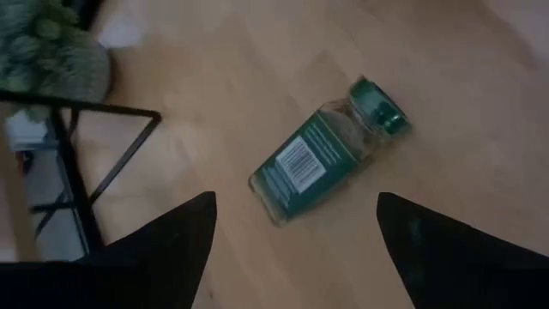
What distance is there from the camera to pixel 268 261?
23.6 cm

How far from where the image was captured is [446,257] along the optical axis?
0.241 ft

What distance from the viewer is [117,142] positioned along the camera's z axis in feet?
1.194

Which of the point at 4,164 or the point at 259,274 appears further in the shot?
the point at 259,274

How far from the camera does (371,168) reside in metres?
0.191

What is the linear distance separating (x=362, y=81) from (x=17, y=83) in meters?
0.332

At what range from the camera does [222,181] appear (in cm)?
26.5

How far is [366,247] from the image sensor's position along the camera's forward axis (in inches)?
7.59

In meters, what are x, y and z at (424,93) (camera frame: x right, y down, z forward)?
(0.093, -0.040, 0.174)

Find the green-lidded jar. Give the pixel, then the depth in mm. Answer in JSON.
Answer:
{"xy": [319, 158], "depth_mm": 164}

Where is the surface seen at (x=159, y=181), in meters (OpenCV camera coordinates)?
(-0.133, 0.028, 0.316)

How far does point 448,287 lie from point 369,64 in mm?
155

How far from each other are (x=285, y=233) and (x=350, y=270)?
0.189 feet

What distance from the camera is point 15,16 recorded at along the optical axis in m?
0.265

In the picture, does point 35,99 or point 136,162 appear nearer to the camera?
point 35,99

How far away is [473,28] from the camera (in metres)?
0.160

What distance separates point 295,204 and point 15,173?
185 millimetres

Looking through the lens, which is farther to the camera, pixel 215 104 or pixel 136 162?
pixel 136 162
